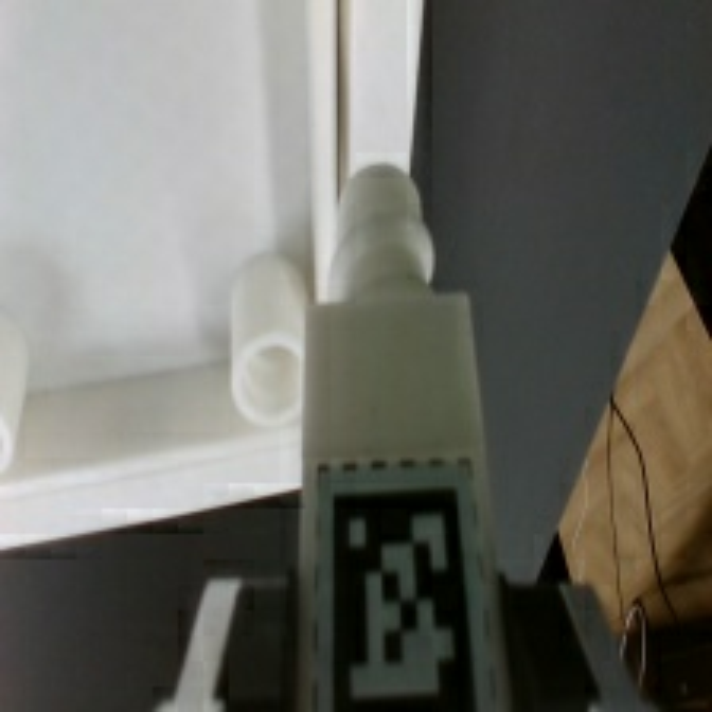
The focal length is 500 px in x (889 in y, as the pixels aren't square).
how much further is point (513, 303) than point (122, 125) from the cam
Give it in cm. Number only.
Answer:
7.6
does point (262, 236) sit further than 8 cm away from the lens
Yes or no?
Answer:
yes
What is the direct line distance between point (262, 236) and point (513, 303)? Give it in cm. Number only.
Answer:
12.4
